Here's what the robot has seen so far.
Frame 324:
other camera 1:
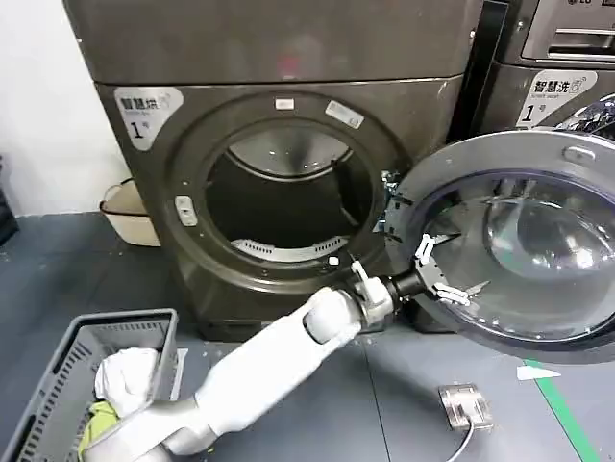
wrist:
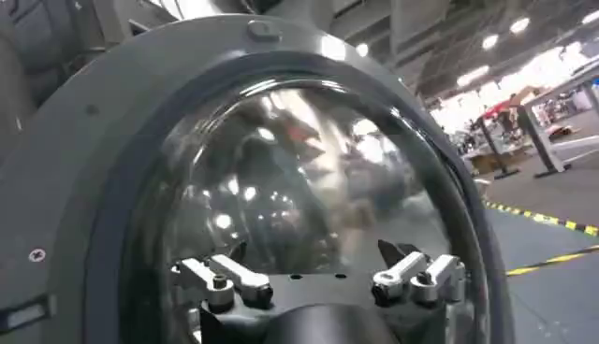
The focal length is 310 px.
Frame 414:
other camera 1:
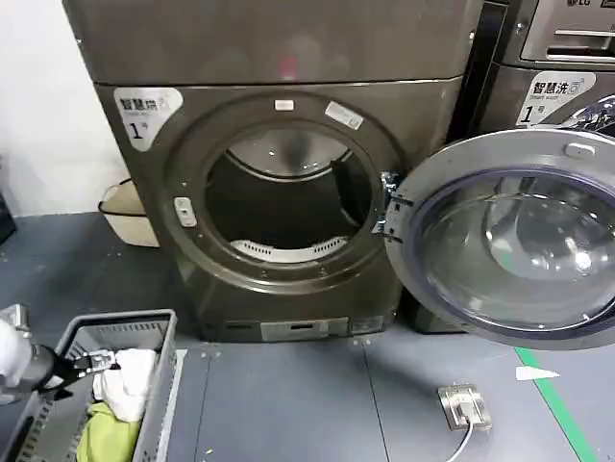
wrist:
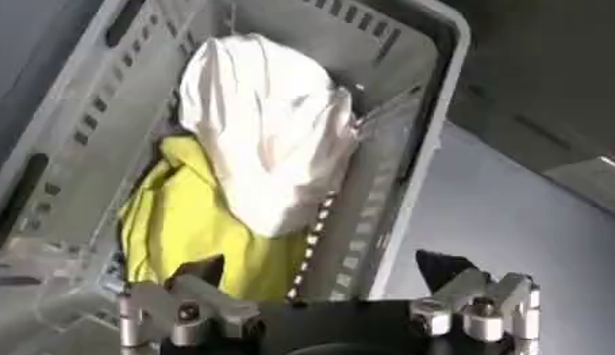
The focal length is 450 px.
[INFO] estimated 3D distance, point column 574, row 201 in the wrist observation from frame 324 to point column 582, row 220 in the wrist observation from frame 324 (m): 0.52
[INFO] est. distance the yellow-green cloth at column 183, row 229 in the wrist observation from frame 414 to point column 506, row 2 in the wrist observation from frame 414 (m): 0.41
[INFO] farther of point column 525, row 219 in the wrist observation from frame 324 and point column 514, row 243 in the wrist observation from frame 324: point column 525, row 219 in the wrist observation from frame 324
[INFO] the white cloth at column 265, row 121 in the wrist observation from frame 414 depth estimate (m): 0.50
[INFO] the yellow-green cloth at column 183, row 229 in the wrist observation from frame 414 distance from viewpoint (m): 0.49
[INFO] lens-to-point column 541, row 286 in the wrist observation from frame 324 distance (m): 1.22
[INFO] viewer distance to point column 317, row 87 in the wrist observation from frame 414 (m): 0.53
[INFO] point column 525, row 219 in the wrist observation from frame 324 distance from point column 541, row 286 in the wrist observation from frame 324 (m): 1.19
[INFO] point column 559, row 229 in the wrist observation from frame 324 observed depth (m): 1.72
